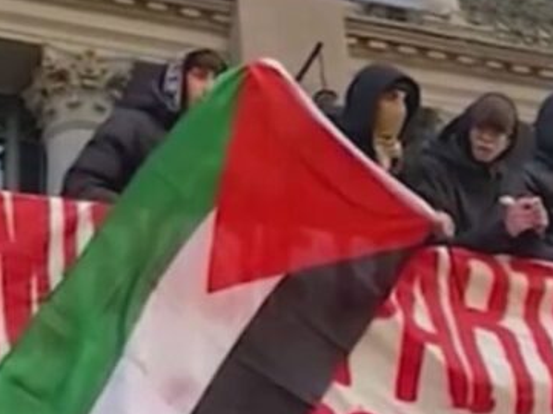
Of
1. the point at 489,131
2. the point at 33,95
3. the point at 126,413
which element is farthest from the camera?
the point at 33,95

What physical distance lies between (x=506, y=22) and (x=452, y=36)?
0.97 metres

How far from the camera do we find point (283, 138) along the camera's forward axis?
599 centimetres

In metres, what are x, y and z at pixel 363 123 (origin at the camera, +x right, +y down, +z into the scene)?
(0.37, -0.36, 7.14)

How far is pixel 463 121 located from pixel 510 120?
0.75 feet

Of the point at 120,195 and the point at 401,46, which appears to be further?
the point at 401,46

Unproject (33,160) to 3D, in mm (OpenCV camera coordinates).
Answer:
(-2039, -392, 13819)

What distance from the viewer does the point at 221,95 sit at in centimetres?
597

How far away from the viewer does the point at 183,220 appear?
19.0 ft

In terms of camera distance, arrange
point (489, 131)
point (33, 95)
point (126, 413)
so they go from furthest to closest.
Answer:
point (33, 95) > point (489, 131) > point (126, 413)

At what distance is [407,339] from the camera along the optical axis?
19.7ft

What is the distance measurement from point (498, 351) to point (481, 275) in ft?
1.09

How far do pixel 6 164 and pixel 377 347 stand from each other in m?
8.24

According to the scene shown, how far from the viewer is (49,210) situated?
5.94 meters

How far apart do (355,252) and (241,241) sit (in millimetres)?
455

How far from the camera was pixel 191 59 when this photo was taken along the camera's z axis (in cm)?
719

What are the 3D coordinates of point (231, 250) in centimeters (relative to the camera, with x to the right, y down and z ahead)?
(-16, 15, 578)

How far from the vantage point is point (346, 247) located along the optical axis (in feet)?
19.7

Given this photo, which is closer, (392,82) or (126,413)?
(126,413)

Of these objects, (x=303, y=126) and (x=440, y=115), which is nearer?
(x=303, y=126)

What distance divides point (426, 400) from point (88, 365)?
4.14 feet

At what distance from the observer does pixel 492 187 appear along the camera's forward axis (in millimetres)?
7001

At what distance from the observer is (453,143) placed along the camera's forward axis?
23.4 ft
